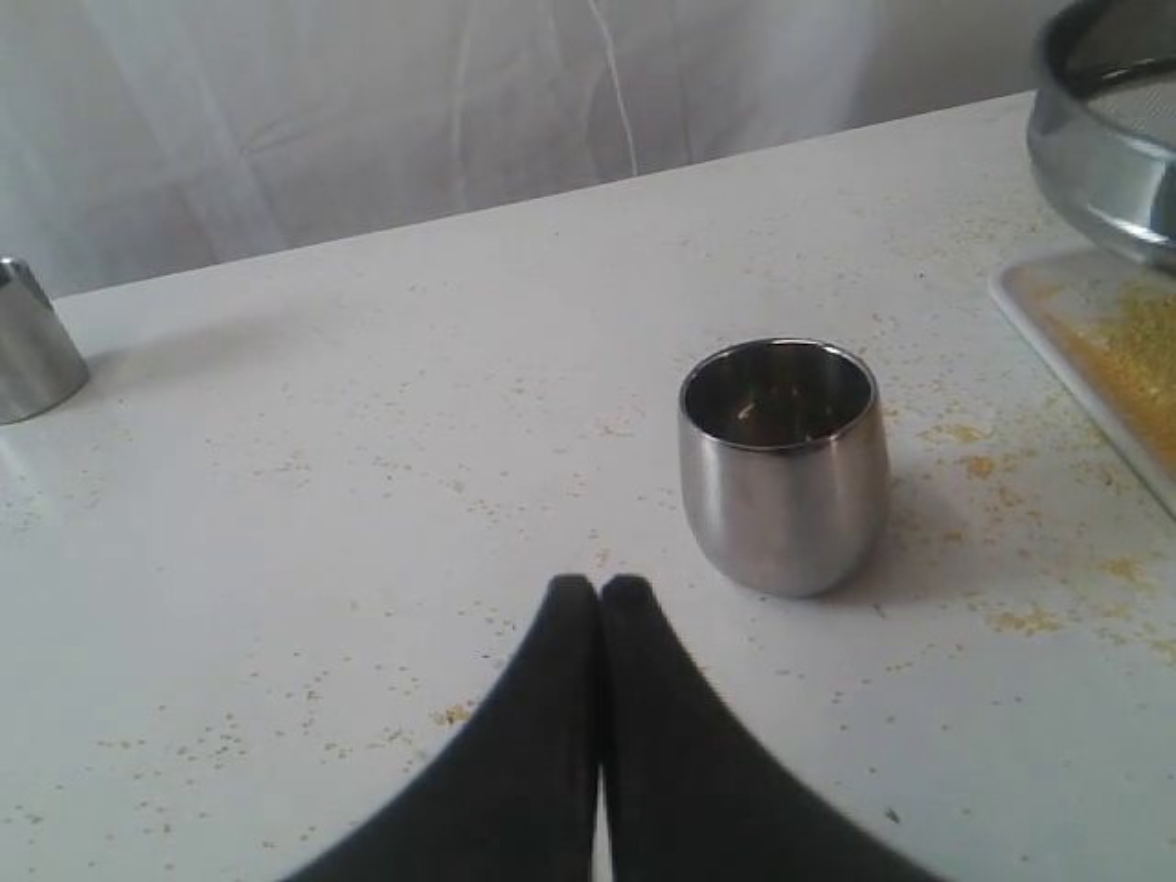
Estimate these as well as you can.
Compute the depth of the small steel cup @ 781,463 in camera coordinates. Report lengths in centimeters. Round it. 28 centimeters.
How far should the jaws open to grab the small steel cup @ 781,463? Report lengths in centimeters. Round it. 7 centimeters.
